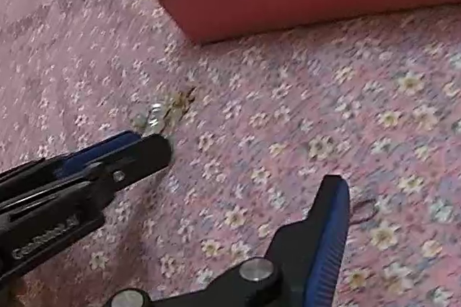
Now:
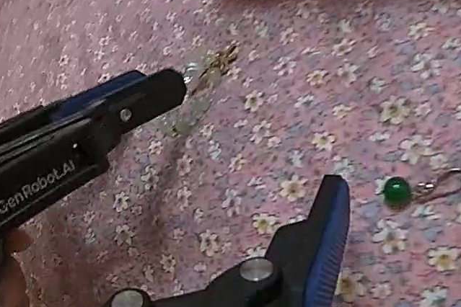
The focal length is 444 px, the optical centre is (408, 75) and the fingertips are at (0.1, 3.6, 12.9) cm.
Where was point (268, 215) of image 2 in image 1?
[214, 241]
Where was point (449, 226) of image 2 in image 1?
[361, 250]
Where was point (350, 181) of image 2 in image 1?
[281, 210]
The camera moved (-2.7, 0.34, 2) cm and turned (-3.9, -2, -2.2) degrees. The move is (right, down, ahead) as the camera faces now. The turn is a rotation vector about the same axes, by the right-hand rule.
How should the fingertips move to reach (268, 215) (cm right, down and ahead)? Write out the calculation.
Match in image 1: (214, 241)
Lens distortion: too large to triangulate
Estimated depth: about 16.0 cm
Right of the camera: about -5.4 cm
Down from the camera: about 5.5 cm
Offset = (right, down, depth) - fingertips = (-5.4, 5.5, 16.0) - (0.1, 3.6, 12.9) = (-5.5, 1.9, 3.1) cm
Is that point where the fingertips would close? no
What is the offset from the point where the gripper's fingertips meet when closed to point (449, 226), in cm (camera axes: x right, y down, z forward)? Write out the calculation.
Match in image 1: (361, 250)
Lens distortion: significant, but it mostly cancels in the depth
With the camera's turn undone = (361, 250) rotated by (3.9, 2, 2.2) degrees = (372, 214)
Disparity in x = 372 - 449 = -77 px
Pixels from centre = 372 - 408 = -36 px
Depth = (focal length * move right - pixels from centre * move ahead) / disparity = (444 * (-2.7) - (-36) * 2) / (-77) = (-1198.8 - (-72)) / (-77) = -1126.8 / (-77) = 14.6 cm
Right of the camera: about 1.4 cm
Down from the camera: about 5.2 cm
Offset = (right, down, depth) - fingertips = (1.4, 5.2, 14.6) - (0.1, 3.6, 12.9) = (1.3, 1.6, 1.7) cm
Is that point where the fingertips would close? no
